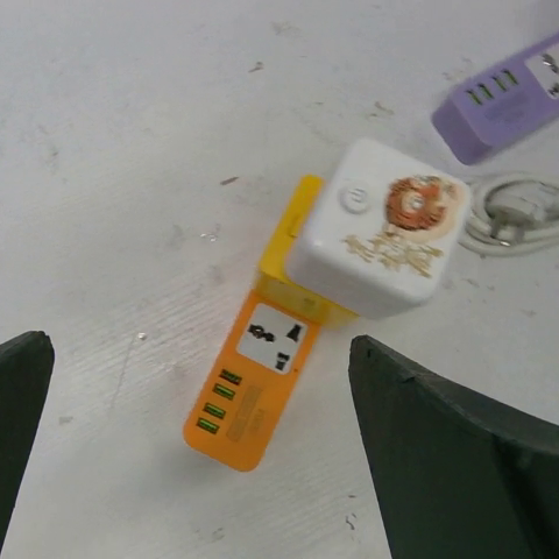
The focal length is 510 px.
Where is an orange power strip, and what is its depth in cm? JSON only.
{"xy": [231, 424], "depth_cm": 29.3}
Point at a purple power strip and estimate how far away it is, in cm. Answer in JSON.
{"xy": [525, 90], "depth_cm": 34.1}
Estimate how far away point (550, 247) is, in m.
0.35
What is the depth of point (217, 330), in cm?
33.5
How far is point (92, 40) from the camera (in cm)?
37.1
